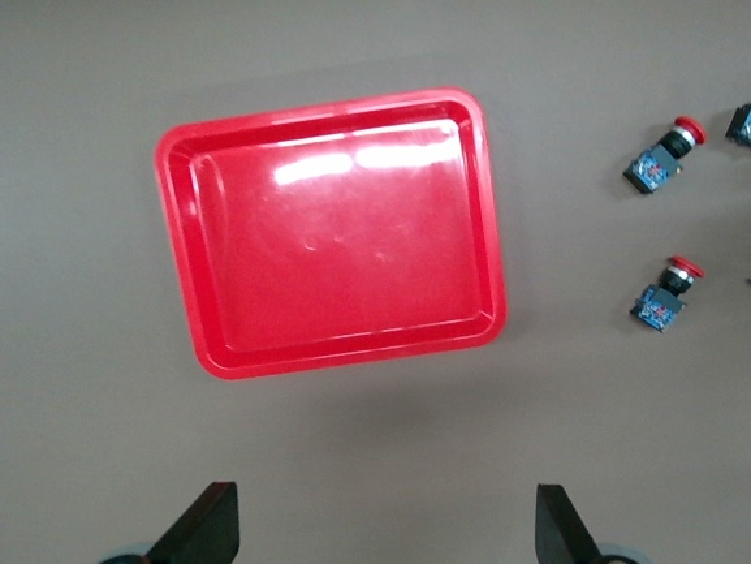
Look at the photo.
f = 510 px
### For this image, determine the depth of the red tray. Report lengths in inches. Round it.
21 inches

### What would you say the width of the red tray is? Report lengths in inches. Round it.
13 inches

